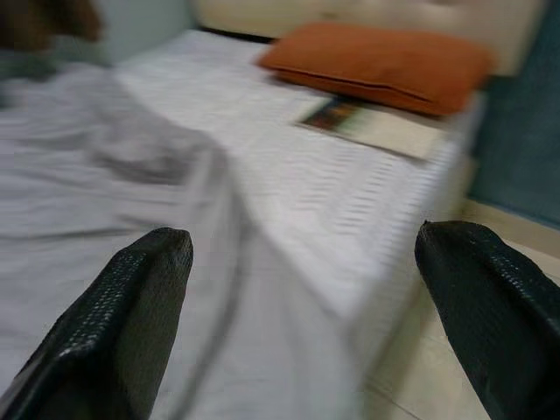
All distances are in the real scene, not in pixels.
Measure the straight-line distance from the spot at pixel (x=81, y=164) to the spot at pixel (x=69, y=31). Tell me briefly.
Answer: They're about 0.491 m apart.
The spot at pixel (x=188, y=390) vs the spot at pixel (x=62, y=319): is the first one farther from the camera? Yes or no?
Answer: yes
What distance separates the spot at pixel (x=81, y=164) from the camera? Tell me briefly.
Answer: Around 0.606 m.
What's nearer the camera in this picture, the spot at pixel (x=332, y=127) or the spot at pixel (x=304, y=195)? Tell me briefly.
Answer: It's the spot at pixel (x=304, y=195).
